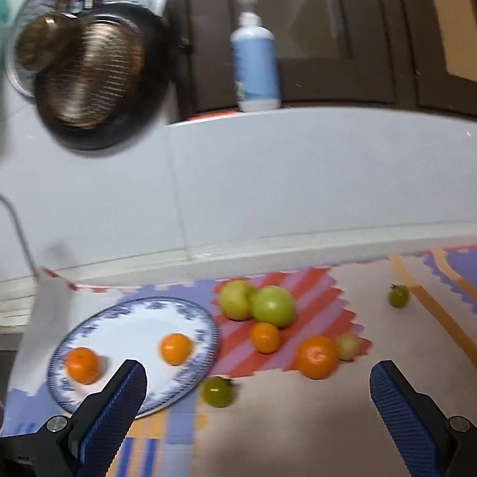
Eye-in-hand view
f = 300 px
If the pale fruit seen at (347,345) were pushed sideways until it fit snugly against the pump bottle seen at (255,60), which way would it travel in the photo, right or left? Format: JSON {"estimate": "left"}
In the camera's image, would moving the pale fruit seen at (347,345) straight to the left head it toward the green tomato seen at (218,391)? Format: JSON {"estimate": "yes"}
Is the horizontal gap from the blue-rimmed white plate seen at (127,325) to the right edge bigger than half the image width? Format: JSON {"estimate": "yes"}
